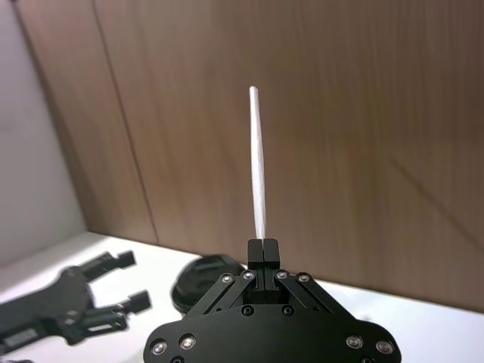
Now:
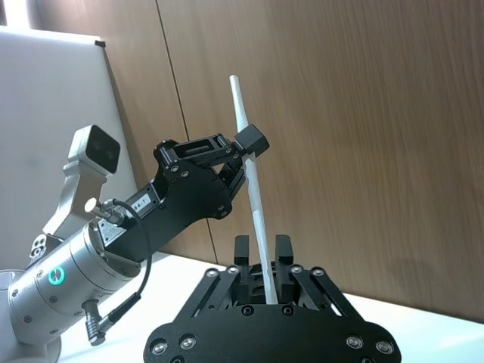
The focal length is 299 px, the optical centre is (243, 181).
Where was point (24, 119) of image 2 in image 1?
out of view
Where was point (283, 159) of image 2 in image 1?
[222, 144]
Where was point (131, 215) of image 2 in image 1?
moved
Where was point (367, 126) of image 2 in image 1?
[303, 119]
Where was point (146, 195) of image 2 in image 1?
moved
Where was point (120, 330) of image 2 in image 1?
hidden
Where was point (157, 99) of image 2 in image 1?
[82, 70]
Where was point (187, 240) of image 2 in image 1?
[125, 219]
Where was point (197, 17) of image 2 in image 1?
out of view
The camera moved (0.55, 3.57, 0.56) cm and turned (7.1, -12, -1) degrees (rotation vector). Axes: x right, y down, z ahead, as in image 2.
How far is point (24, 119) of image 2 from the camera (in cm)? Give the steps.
In image 1: out of view, so can't triangulate
Depth ≈ 68.2 cm
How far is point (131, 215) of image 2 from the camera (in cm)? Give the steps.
In image 1: it moved, so can't triangulate
Depth ≈ 21.9 cm
